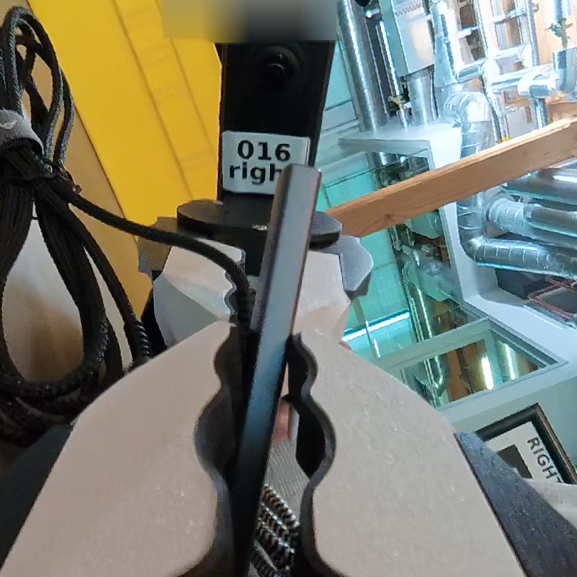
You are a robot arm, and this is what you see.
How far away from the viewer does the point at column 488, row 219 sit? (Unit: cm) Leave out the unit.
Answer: 434.9
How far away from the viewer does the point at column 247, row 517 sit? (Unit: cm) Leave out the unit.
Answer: 11.1
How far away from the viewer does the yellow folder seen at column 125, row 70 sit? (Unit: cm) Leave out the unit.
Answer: 40.4
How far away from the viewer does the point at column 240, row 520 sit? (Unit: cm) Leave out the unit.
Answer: 11.1
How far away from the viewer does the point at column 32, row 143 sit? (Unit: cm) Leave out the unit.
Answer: 18.3
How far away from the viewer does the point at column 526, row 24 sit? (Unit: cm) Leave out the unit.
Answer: 407.3
